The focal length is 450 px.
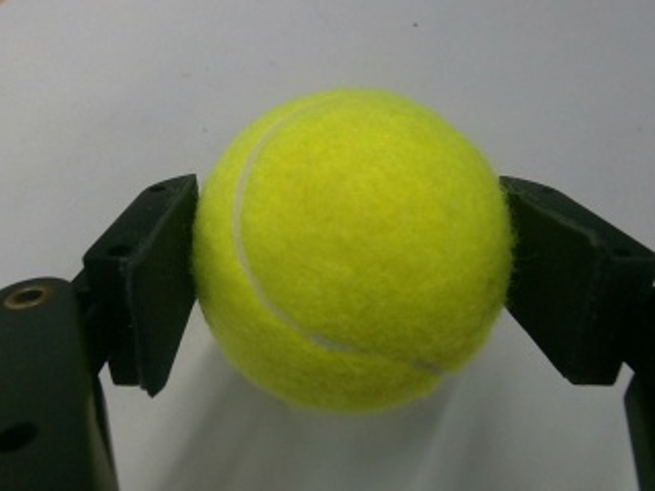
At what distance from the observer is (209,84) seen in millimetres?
176

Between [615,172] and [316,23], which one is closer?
[615,172]

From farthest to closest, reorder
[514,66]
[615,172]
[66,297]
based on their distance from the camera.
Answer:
[514,66] > [615,172] > [66,297]

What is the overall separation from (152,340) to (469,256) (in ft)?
0.20

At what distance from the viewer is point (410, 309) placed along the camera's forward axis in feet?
0.27

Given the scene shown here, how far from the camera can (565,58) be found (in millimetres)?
203

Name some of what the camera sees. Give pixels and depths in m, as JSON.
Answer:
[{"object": "ball", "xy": [355, 246], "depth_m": 0.082}]

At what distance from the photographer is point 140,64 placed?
178 millimetres

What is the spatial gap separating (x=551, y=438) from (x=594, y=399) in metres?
0.02

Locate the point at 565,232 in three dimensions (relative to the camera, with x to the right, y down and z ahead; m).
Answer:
(0.045, -0.003, 0.086)

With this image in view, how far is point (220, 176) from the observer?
0.10m

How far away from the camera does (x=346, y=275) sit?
82mm

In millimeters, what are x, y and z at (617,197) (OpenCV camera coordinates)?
(111, -18, 172)

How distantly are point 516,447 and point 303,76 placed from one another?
153 mm

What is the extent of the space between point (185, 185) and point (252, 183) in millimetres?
22

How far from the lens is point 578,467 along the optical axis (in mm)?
129

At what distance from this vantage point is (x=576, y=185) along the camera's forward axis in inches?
6.80

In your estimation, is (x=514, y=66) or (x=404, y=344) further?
(x=514, y=66)
